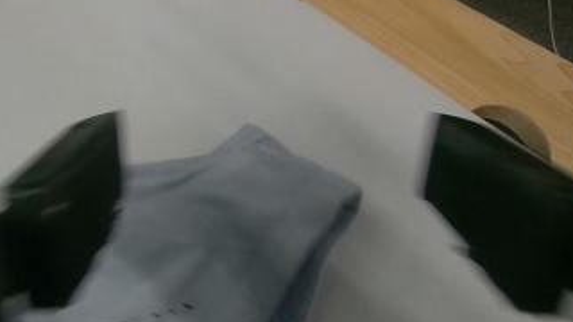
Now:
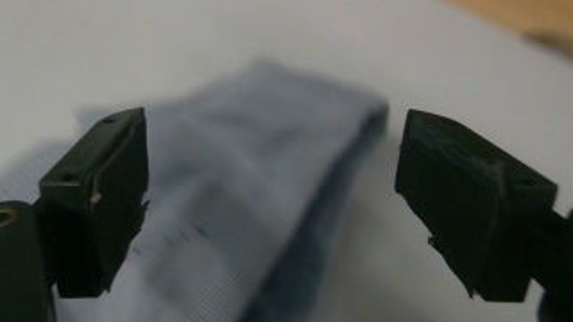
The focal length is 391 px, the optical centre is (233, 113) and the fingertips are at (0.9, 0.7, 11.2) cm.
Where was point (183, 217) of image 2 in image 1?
[171, 295]
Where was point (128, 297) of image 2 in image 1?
out of view
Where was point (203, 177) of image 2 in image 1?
[189, 255]
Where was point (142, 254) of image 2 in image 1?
out of view
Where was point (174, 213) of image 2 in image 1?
[163, 291]
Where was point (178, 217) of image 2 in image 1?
[166, 295]
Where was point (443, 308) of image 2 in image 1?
out of view
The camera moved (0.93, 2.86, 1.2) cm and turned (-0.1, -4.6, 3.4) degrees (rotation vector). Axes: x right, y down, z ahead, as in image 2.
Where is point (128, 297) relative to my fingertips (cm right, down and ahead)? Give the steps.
In image 1: out of view, so can't triangulate
Estimated depth: about 12.8 cm
Right of the camera = (x - centre x) * depth / focal length = (128 - 233) * 12.8 / 391 = -3.4 cm
Down from the camera = (y - centre y) * depth / focal length = (297 - 113) * 12.8 / 391 = 6.0 cm
From the fingertips = (right, down, depth) - fingertips = (-3.4, 6.0, 12.8) - (0.9, 0.7, 11.2) = (-4.3, 5.3, 1.6) cm
Between the fingers? no
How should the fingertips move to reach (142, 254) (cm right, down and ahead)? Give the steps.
In image 1: out of view, so can't triangulate
Estimated depth: about 13.7 cm
Right of the camera = (x - centre x) * depth / focal length = (142 - 233) * 13.7 / 391 = -3.2 cm
Down from the camera = (y - centre y) * depth / focal length = (254 - 113) * 13.7 / 391 = 4.9 cm
From the fingertips = (right, down, depth) - fingertips = (-3.2, 4.9, 13.7) - (0.9, 0.7, 11.2) = (-4.1, 4.2, 2.5) cm
Between the fingers? no
